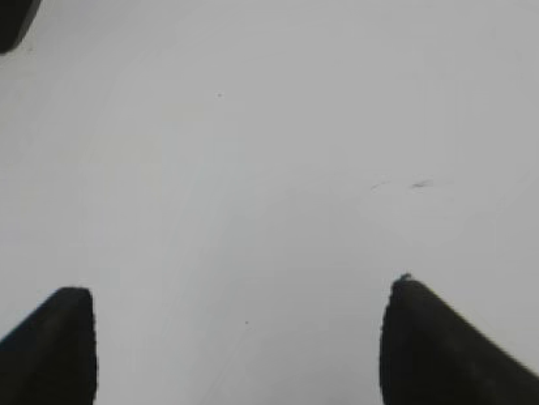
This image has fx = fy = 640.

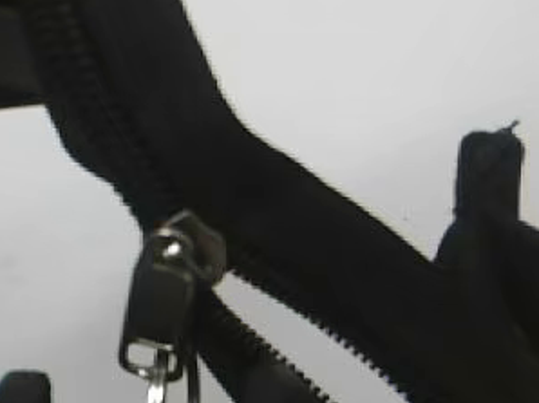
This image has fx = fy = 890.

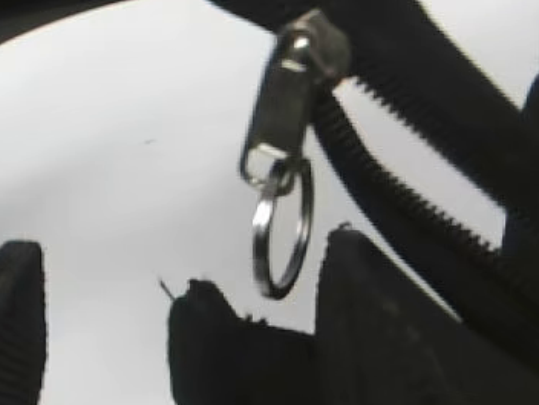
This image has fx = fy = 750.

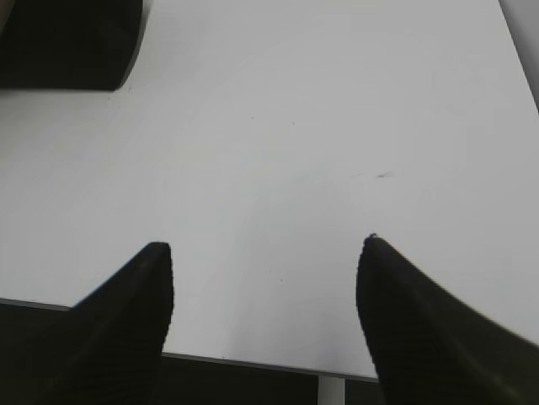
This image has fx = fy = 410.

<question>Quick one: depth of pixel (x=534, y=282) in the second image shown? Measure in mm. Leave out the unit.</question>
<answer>143</answer>
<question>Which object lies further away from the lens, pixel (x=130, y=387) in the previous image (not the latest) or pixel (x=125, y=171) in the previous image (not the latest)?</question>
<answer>pixel (x=125, y=171) in the previous image (not the latest)</answer>
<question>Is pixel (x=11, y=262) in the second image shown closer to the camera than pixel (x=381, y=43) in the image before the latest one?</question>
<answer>No.</answer>
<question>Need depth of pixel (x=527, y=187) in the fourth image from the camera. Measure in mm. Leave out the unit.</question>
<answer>380</answer>
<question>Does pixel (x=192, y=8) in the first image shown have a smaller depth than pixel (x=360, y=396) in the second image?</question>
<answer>No.</answer>
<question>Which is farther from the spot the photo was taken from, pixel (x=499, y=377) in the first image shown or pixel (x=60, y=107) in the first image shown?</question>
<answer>pixel (x=60, y=107) in the first image shown</answer>
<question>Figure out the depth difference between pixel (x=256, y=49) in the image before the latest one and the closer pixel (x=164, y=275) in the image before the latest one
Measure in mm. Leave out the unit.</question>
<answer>54</answer>
